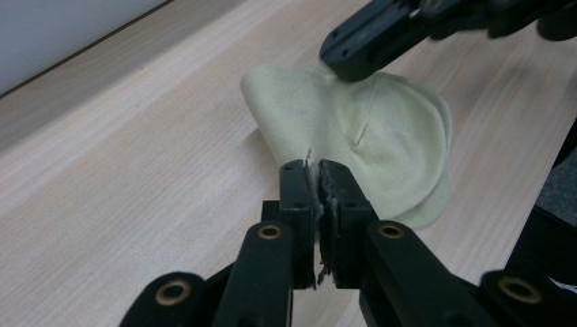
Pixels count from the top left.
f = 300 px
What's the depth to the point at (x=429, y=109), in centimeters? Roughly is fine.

15 centimeters

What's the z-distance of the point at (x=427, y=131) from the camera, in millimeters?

154 millimeters

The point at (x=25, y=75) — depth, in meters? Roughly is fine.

0.15 meters

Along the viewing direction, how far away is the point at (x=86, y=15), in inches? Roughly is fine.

6 inches

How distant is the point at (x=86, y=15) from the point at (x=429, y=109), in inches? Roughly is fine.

7 inches

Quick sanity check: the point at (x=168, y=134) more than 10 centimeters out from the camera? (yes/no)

Yes

